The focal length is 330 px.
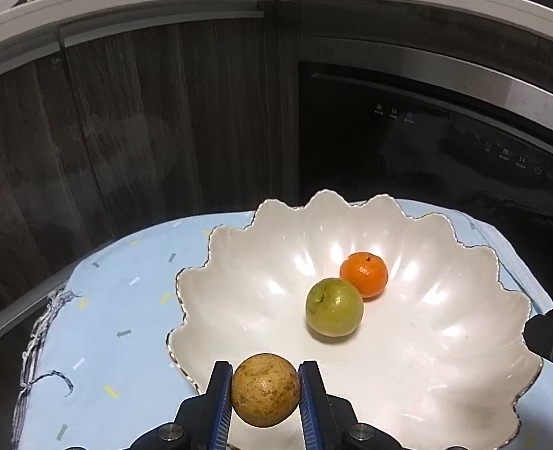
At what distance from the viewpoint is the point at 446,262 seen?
0.953 feet

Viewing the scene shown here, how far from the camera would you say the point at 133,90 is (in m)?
0.41

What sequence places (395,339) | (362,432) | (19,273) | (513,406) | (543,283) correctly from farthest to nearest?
(543,283)
(19,273)
(395,339)
(513,406)
(362,432)

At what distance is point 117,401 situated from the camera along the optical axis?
213 mm

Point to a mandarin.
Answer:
(364, 274)

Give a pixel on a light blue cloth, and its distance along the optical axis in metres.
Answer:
[109,330], 0.273 metres

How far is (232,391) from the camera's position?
0.330 feet

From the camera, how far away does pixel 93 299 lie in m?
0.30

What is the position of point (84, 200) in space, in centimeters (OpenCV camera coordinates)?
(-27.7, -4.7, 42.1)

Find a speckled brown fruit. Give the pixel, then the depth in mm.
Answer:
(266, 390), 96 mm

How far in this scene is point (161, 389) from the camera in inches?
8.91

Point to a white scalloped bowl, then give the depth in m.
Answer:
(258, 266), 0.303 m

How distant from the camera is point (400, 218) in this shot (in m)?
0.32

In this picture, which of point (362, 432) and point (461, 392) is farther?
point (461, 392)

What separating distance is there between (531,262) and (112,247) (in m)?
0.62

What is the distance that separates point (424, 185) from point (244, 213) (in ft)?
1.01

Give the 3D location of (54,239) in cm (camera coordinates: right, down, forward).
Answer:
(-32.2, 0.7, 39.9)

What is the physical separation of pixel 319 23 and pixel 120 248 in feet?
1.60

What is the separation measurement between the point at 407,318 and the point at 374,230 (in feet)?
0.32

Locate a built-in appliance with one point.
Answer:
(455, 149)

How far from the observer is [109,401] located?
8.34 inches

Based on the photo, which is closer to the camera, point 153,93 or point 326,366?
point 326,366

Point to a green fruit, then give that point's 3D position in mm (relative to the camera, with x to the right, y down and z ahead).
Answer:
(334, 306), at (45, 61, 242)
